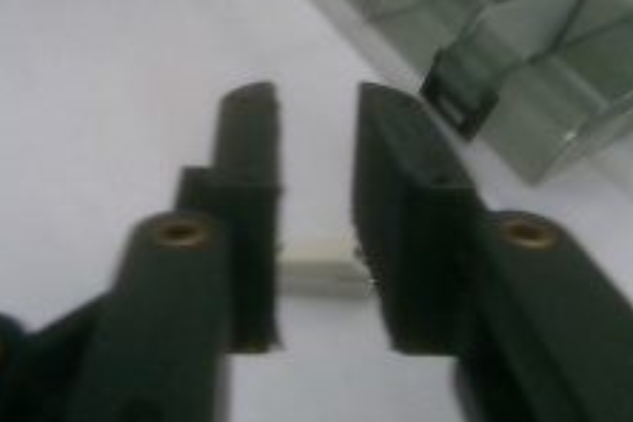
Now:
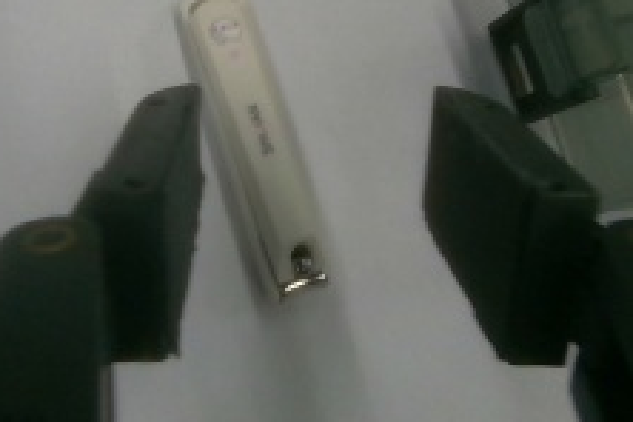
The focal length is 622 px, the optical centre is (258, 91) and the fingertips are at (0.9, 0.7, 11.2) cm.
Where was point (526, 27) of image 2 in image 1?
[440, 79]
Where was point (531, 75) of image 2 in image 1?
[458, 108]
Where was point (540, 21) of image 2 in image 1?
[446, 69]
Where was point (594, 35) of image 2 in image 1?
[477, 61]
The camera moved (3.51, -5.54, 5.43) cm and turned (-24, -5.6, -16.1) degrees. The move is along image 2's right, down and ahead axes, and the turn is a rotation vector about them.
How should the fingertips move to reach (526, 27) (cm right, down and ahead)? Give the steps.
Match in image 1: (440, 79)
Lens distortion: small
Corrected for the turn = (440, 79) rotated by (24, 5.6, 16.1) degrees = (562, -132)
Parallax in y = -132 - 27 = -159 px
Pixels from centre = -132 - 91 = -223 px
Depth = (focal length × move down - pixels from centre × move ahead) / parallax = (622 × (-5.54) - (-223) × 5.43) / (-159) = (-3445.88 - (-1210.89)) / (-159) = -2234.99 / (-159) = 14.1 cm
Right of the camera = (x - centre x) × depth / focal length = (526 - 258) × 14.1 / 622 = 6.1 cm
Down from the camera = (y - centre y) × depth / focal length = (27 - 91) × 14.1 / 622 = -1.5 cm
From the fingertips = (right, down, depth) - fingertips = (6.1, -1.5, 14.1) - (0.9, 0.7, 11.2) = (5.2, -2.2, 2.9) cm
Would closing now pinch that exact spot? no
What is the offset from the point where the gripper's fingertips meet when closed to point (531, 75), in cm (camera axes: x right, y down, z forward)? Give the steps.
Match in image 1: (458, 108)
Lens distortion: small
Corrected for the turn = (458, 108) rotated by (24, 5.6, 16.1) degrees = (567, -94)
Parallax in y = -94 - 75 = -169 px
Pixels from centre = -94 - 91 = -185 px
Depth = (focal length × move down - pixels from centre × move ahead) / parallax = (622 × (-5.54) - (-185) × 5.43) / (-169) = (-3445.88 - (-1004.55)) / (-169) = -2441.33 / (-169) = 14.4 cm
Right of the camera = (x - centre x) × depth / focal length = (531 - 258) × 14.4 / 622 = 6.3 cm
Down from the camera = (y - centre y) × depth / focal length = (75 - 91) × 14.4 / 622 = -0.4 cm
From the fingertips = (right, down, depth) - fingertips = (6.3, -0.4, 14.4) - (0.9, 0.7, 11.2) = (5.4, -1.1, 3.2) cm
Would closing now pinch that exact spot? no
